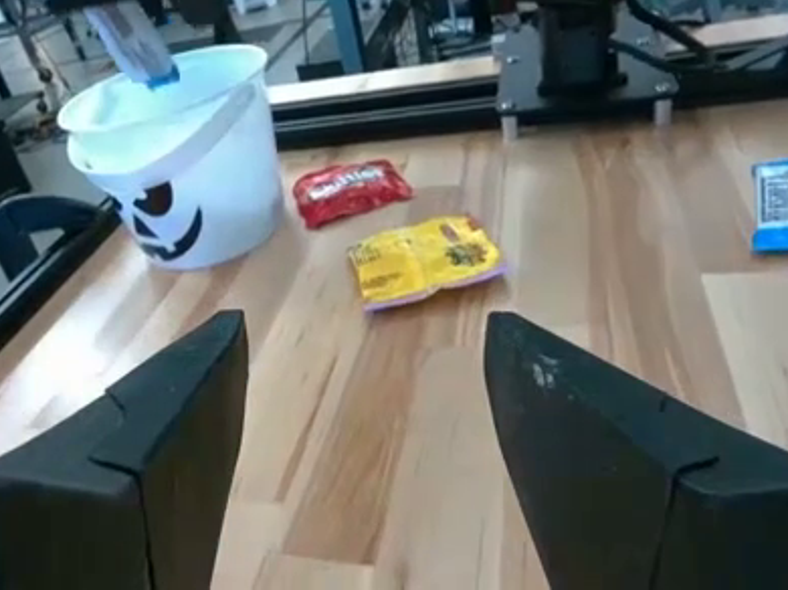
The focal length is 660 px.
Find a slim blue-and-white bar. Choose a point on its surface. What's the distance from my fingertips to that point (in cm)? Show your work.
Where the fingertips would meet: at (374, 346), depth ≈ 11.0 cm
Slim blue-and-white bar: at (142, 49), depth ≈ 42.7 cm
Ahead = object depth − fingertip depth = 42.7 − 11.0 = 31.7 cm
Right of the fingertips ≈ -12.2 cm
Down from the fingertips ≈ -13.8 cm
Straight-line distance = √(ahead² + right² + down²) = √(31.7² + (-12.2)² + (-13.8)²) = 36.7 cm
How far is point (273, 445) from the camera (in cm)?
30.0
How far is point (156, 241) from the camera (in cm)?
44.2
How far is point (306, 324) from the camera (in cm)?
37.0
